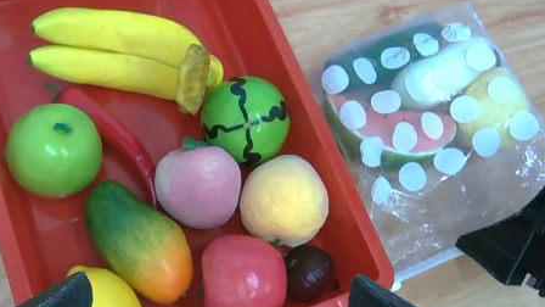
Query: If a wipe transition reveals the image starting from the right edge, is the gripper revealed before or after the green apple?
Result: before
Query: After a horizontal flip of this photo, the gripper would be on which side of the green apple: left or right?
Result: left
